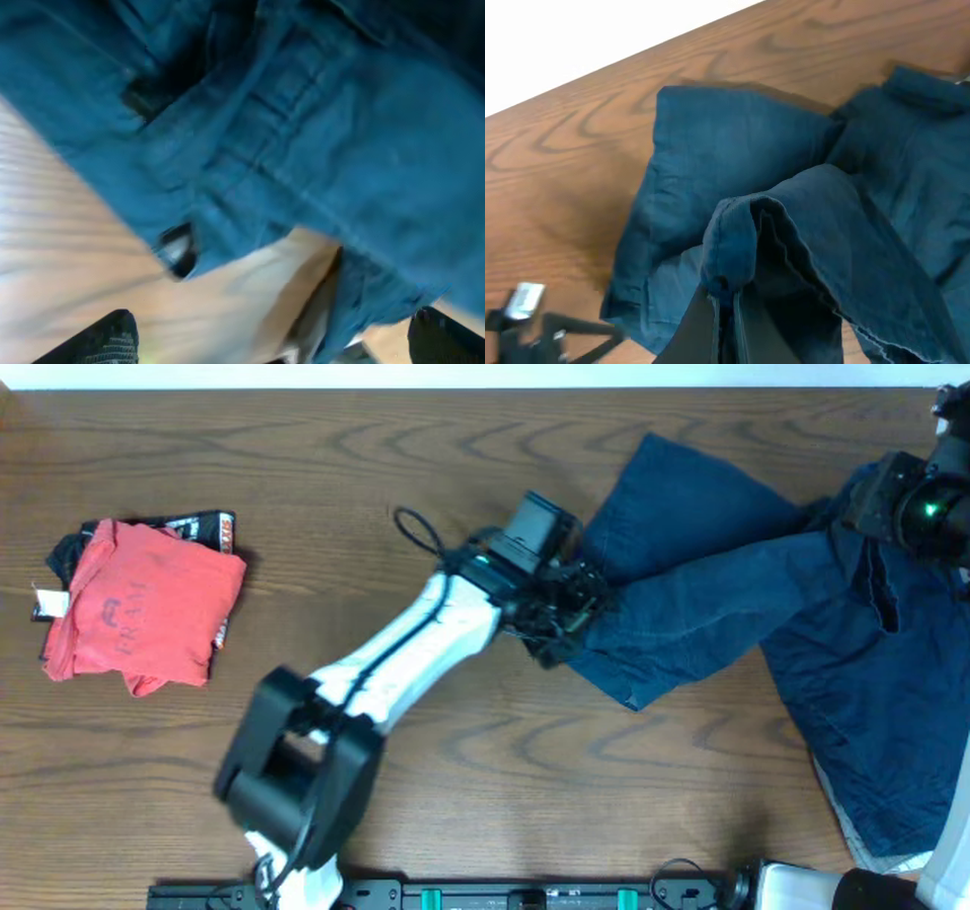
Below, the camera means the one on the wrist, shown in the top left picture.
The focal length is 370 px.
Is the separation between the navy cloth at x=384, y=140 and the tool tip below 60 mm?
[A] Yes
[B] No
B
